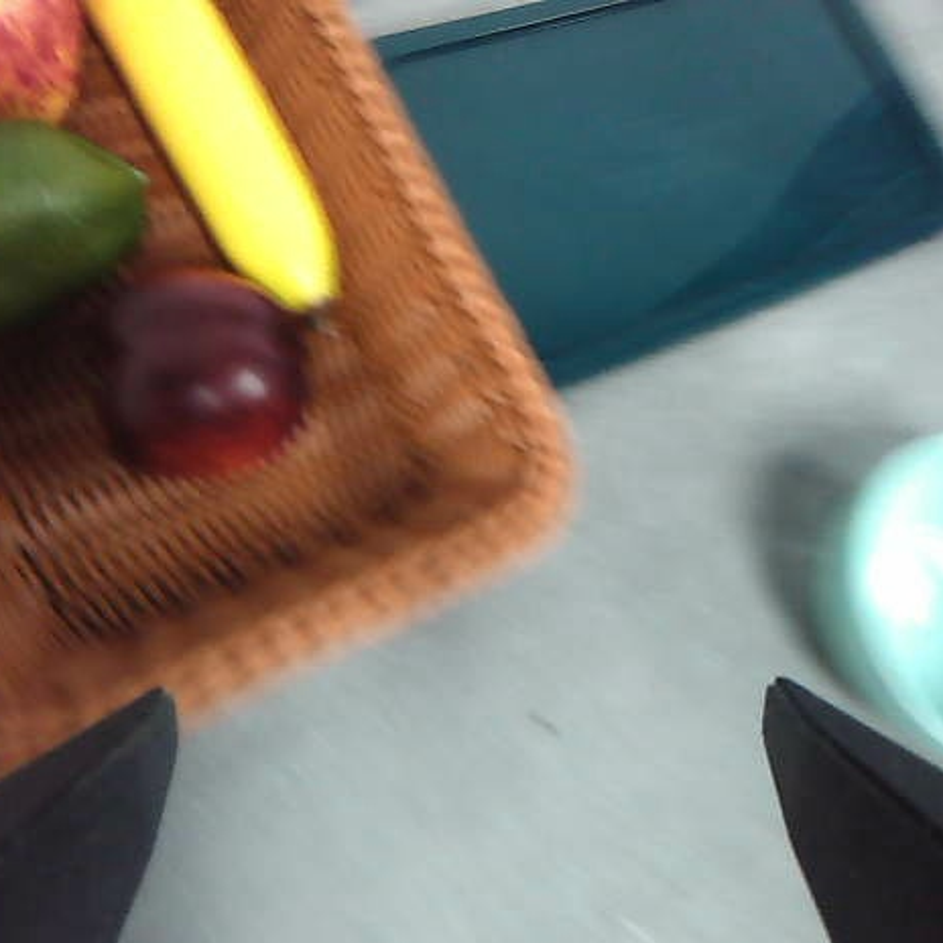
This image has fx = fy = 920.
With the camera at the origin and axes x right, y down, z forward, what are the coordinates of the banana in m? (-0.084, -0.114, 0.304)
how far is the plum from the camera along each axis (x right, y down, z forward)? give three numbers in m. (-0.076, -0.032, 0.261)
